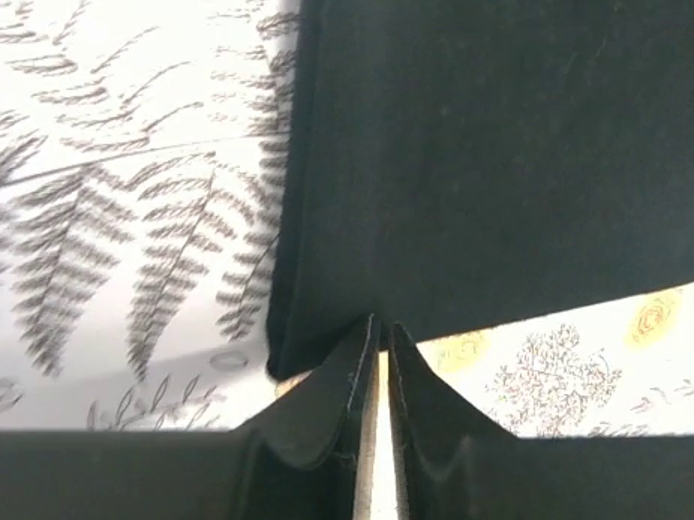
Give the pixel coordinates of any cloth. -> column 561, row 93
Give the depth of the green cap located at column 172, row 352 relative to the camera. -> I can't see the green cap here.
